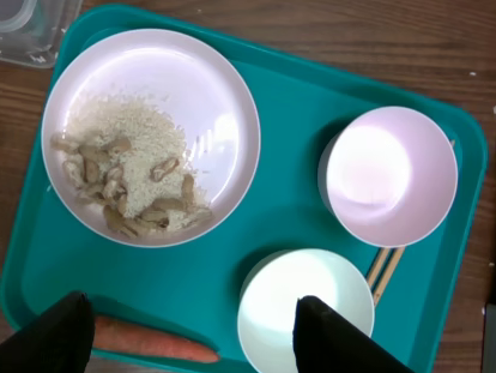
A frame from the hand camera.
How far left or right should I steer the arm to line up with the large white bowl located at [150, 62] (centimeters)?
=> 4.0 centimeters to the left
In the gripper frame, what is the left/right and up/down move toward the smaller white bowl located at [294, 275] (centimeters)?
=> 9.2 centimeters to the right / 17.0 centimeters down
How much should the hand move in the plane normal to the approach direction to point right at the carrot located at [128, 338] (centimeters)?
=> 5.7 centimeters to the left / 20.0 centimeters down
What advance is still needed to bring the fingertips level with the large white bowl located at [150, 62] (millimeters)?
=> around 279 millimeters
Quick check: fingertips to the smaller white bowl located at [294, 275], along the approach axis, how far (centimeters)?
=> around 21.2 centimeters
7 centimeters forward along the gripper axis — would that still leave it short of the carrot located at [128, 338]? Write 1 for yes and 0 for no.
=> 1
